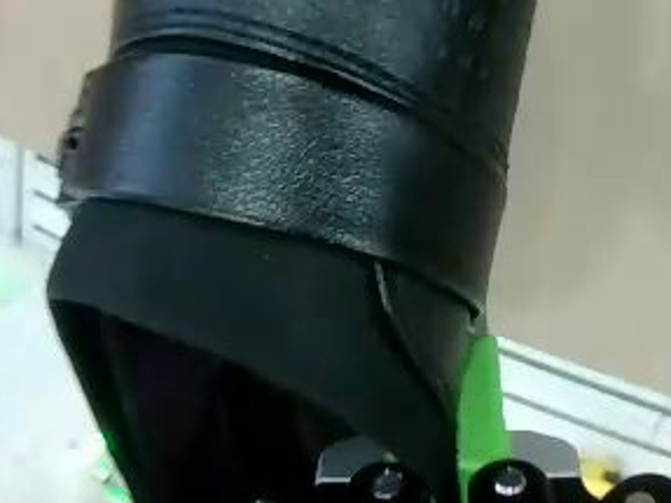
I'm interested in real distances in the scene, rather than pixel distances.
* **the spot at 480,492 to the spot at 545,101 straight line:** 0.215 m
* **depth of the spot at 627,160:** 0.290 m
* **which nearer the spot at 480,492 vs the spot at 545,101:** the spot at 480,492
